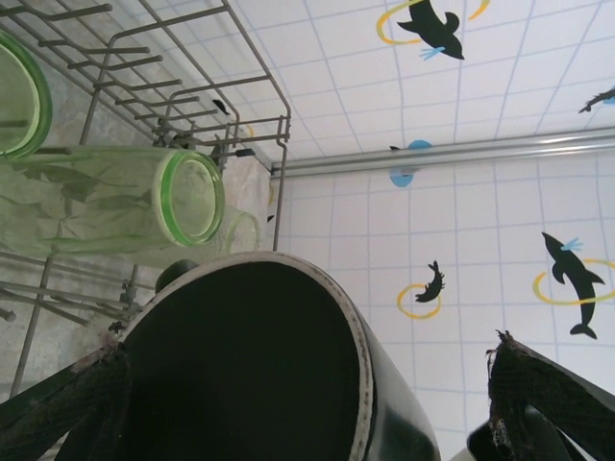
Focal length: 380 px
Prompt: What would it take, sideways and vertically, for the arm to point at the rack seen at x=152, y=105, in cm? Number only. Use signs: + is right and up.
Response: (-15.6, 1.4)

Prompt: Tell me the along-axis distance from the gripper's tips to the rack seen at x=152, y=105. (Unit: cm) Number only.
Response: 31.8

